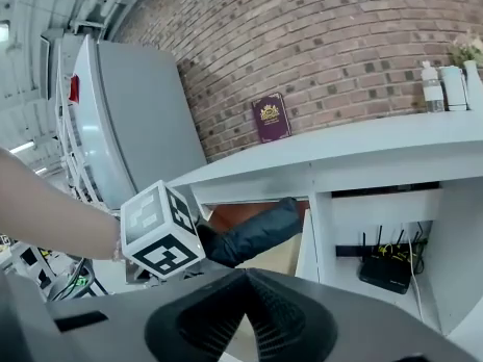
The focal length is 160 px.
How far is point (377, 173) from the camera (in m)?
0.218
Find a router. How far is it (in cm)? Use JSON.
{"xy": [383, 269], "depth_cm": 62.9}
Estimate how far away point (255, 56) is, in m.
0.663
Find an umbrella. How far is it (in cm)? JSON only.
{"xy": [254, 230], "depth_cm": 24.6}
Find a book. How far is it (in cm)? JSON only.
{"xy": [273, 120], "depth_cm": 72.6}
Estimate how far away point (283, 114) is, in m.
0.694
